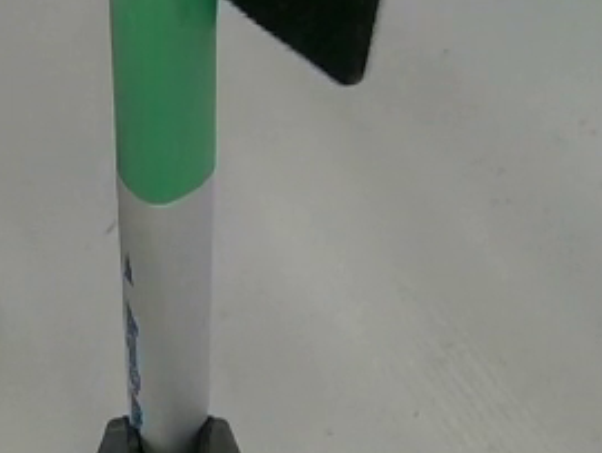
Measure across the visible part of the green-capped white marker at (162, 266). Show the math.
True size: about 1.2 cm
Edge pixels: (121, 266), (210, 266)
Size in pixels = 210 - 121 = 89 px
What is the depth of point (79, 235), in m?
0.515
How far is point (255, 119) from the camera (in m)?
0.506
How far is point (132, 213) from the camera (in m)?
0.109
